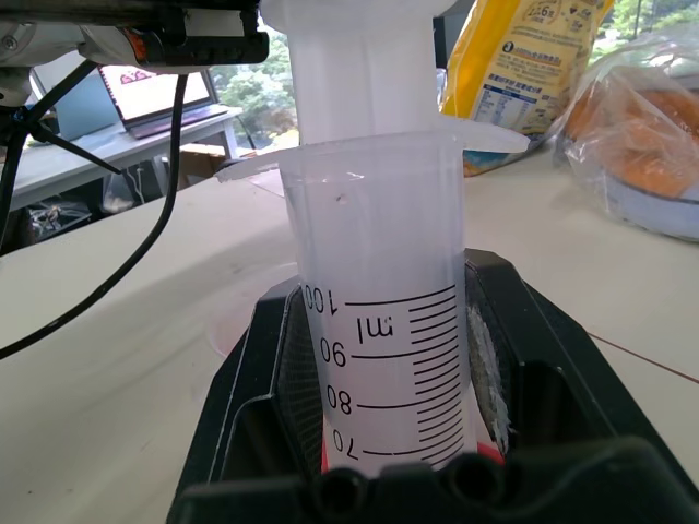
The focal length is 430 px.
lens-to-pixel 368,421 distance: 3.3 inches
pixel 164,26 / pixel 387,233 distance: 3.5 inches
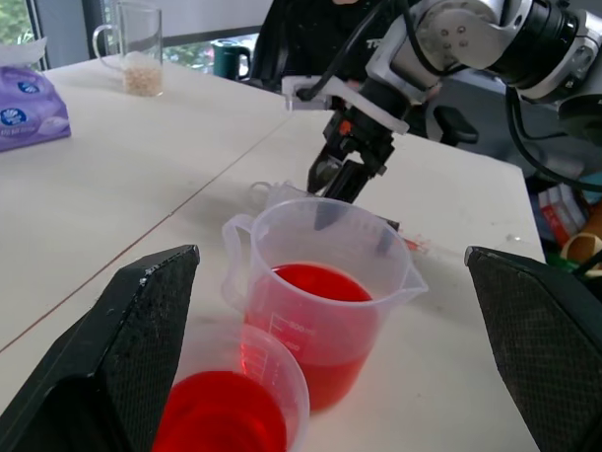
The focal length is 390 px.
lens-to-pixel 96,263 distance: 11.9 inches
pixel 91,144 / pixel 568,426 distance: 19.9 inches
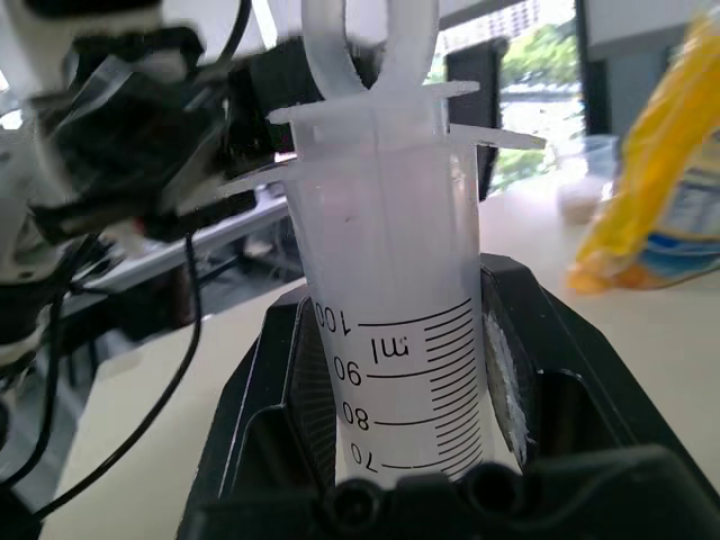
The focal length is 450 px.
lens-to-pixel 299,137 distance: 2.9 inches
pixel 28,36 / pixel 421,38 distance: 4.4 inches
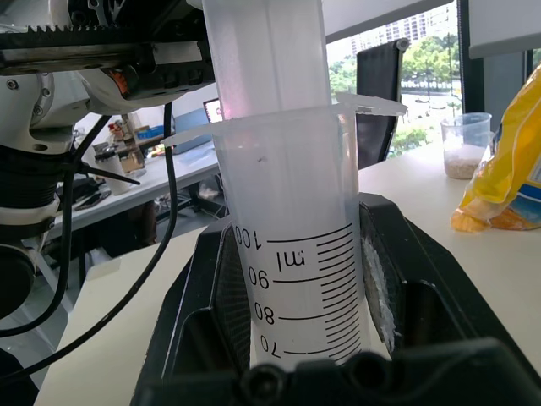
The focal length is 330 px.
lens-to-pixel 59,103 distance: 7.3 inches
pixel 277,297 / pixel 174,56 distance: 3.4 inches
